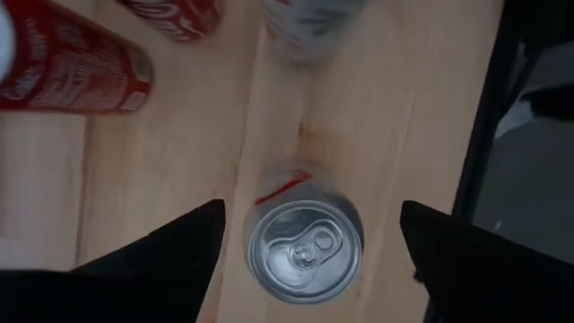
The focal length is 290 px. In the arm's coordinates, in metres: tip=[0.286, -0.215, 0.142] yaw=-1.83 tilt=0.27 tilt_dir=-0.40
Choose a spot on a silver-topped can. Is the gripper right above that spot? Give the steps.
Silver-topped can: at (305, 249)
Where the gripper would land: (308, 200)
Error right in the image ~ -0.001 m
Error up in the image ~ -0.023 m
Image right, in the arm's axes = (cos(yaw), sin(yaw)) = (cos(-1.83), sin(-1.83)) = (-0.256, -0.967)
Image up, in the arm's axes = (-sin(yaw), cos(yaw)) = (0.967, -0.256)
Move = error right * image right + error up * image up = -0.001 * (-0.256, -0.967) + (-0.023) * (0.967, -0.256) = (-0.022, 0.007) m
New position = tip + move = (0.286, -0.215) + (-0.022, 0.007) = (0.264, -0.208) m
Length of the move = sqrt((-0.022)**2 + 0.007**2) = 0.023 m
Lined up (within 0.02 m)? 0.023 >= 0.02, so no
